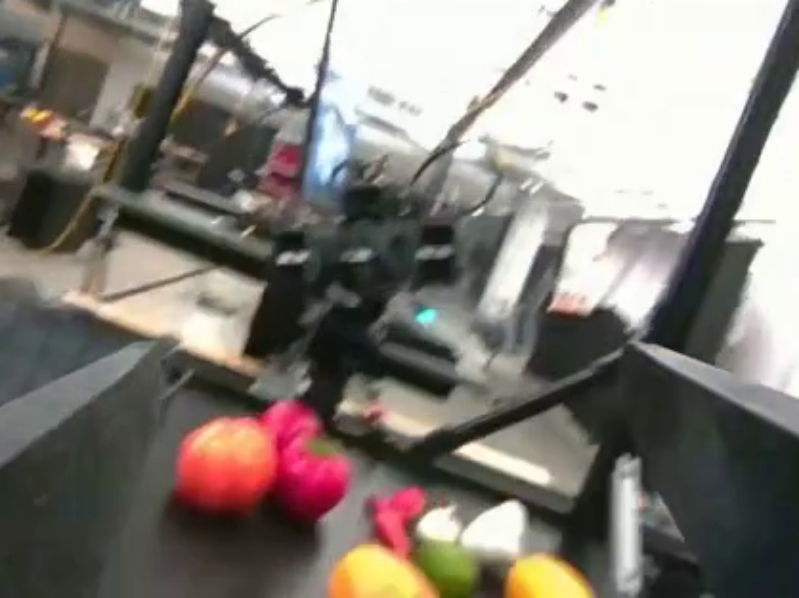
Query: To push the green lime away from the gripper, which side of it should your hand go on, left or right, as seen from the camera?
A. left
B. right
Result: A
Query: If the image is read out row by row starting from the top, is the green lime reached before the orange-red tomato @ (x=228, y=451)?
A. no
B. yes
Result: A
Query: If you kept only the pixel columns with index below width / 2, would the orange-red tomato @ (x=228, y=451) still be visible?
A. no
B. yes
Result: B
Query: If you read the image row by row starting at the top edge, which of the green lime or the orange-red tomato @ (x=228, y=451) comes up first?
A. the orange-red tomato
B. the green lime
Result: A
Query: Judging by the camera image, is 'the gripper is not to the right of the orange-red tomato @ (x=228, y=451)' true or false?
A. true
B. false
Result: B
